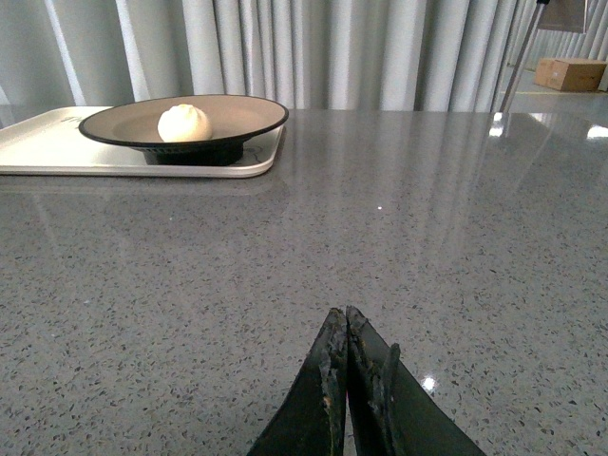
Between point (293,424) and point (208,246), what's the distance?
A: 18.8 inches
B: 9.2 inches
B
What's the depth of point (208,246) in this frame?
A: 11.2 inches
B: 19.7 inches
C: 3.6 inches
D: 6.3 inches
A
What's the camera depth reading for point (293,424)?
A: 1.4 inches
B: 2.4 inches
B
